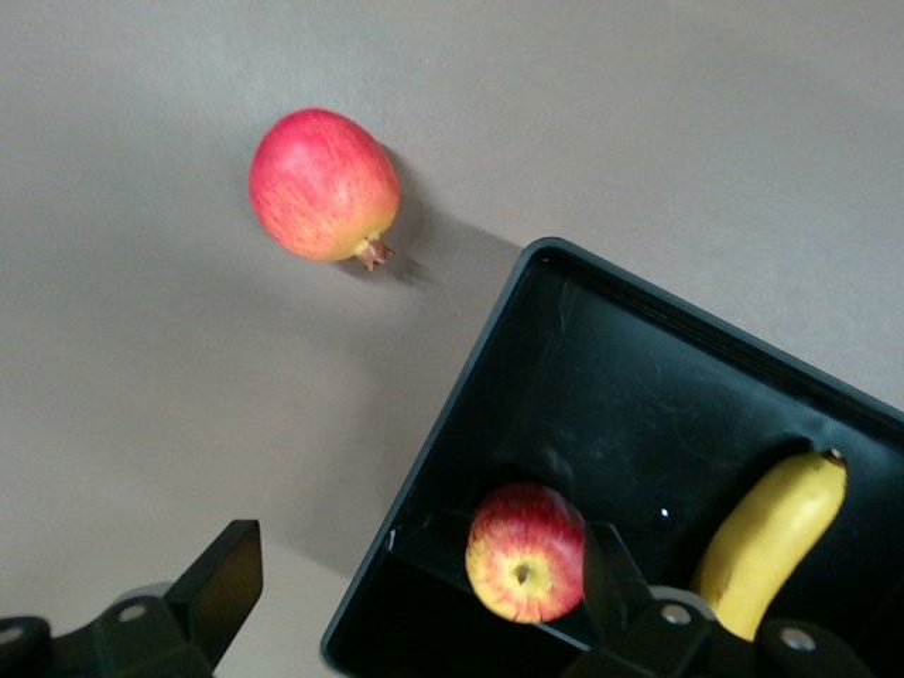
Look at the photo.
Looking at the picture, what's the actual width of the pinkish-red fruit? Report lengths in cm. 7.7 cm
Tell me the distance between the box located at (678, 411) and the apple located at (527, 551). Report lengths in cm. My estimate is 12.9 cm.
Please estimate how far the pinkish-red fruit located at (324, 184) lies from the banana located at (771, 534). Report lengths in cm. Roughly 30.4 cm.
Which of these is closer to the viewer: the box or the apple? the apple
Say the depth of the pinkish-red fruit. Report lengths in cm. Approximately 26.2 cm.
